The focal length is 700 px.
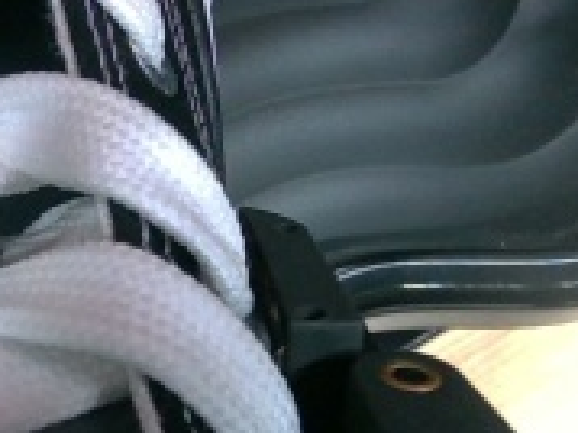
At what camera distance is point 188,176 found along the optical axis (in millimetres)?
82

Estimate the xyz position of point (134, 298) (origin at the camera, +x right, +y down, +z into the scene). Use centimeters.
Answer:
(-1.6, 0.9, 7.2)

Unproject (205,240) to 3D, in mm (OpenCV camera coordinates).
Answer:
(-10, 3, 82)

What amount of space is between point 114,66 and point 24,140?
1.5 cm

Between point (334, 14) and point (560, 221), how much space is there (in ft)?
0.29

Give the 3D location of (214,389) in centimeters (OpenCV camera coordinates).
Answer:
(-0.8, 1.8, 7.1)

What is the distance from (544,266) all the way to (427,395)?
4.22 inches

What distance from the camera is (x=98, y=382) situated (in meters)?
0.07

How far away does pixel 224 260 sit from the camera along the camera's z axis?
8.5 cm

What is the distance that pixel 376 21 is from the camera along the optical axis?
0.23m

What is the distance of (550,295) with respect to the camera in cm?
17.4

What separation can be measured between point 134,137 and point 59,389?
29 mm

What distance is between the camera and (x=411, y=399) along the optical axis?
0.08 metres

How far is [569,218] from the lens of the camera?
0.19 m

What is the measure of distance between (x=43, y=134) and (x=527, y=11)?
18.7 cm

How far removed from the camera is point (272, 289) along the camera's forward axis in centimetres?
9.2

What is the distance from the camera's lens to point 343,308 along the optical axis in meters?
0.09

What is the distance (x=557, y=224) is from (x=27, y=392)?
0.15 meters
